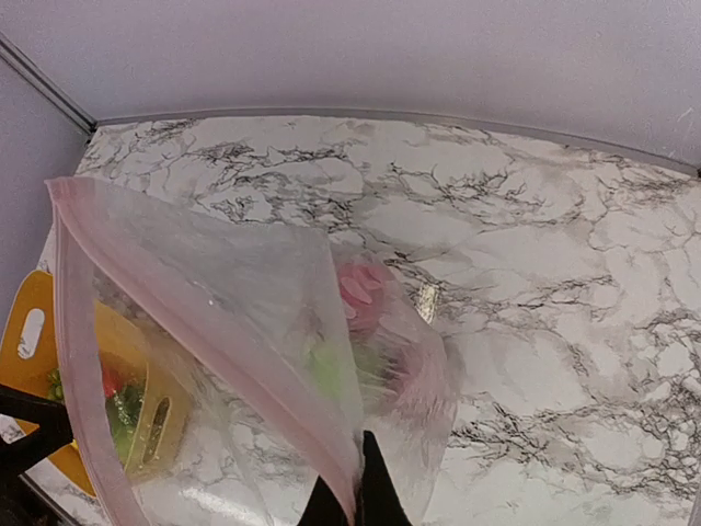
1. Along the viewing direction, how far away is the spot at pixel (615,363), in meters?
About 0.330 meters.
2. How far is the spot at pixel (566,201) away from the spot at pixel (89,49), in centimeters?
About 76.8 centimeters.
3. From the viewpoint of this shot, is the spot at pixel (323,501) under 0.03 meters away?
No.
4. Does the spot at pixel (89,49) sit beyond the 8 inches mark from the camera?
Yes.
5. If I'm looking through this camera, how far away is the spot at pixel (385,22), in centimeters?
About 37.0 centimeters.
